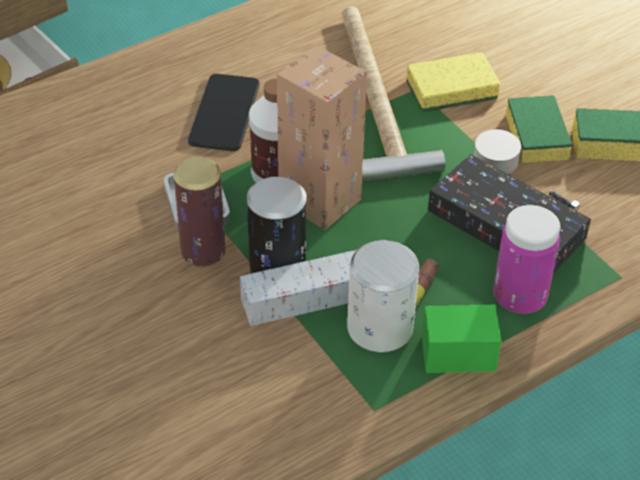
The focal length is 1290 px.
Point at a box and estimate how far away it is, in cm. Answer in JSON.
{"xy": [322, 132], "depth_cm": 145.6}
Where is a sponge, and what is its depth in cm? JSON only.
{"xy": [452, 82], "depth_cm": 171.8}
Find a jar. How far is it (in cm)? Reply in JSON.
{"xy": [526, 259], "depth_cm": 140.6}
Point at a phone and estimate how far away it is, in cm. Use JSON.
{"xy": [224, 112], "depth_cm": 170.2}
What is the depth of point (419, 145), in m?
1.672
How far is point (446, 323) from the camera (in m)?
1.396
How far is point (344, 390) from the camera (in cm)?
140.1
